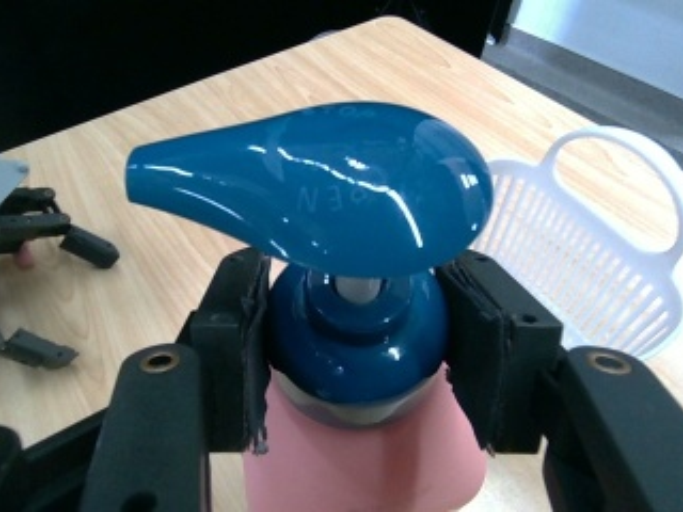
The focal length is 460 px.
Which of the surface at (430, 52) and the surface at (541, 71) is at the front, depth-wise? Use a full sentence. Between the surface at (430, 52) and the surface at (541, 71), the one that comes first in depth is the surface at (430, 52).
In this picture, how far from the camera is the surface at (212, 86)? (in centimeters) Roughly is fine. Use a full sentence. The surface at (212, 86) lies at roughly 52 cm from the camera.
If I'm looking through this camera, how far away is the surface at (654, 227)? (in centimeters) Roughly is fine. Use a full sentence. The range from the camera to the surface at (654, 227) is 39 cm.
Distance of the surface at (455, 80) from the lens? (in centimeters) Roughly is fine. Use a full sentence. From where the picture was taken, the surface at (455, 80) is about 53 cm away.
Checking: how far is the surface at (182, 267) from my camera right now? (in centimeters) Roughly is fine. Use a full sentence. The z-distance from the camera to the surface at (182, 267) is 36 cm.
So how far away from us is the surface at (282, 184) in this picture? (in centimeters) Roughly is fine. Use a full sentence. The scene depth at the surface at (282, 184) is 6 cm.
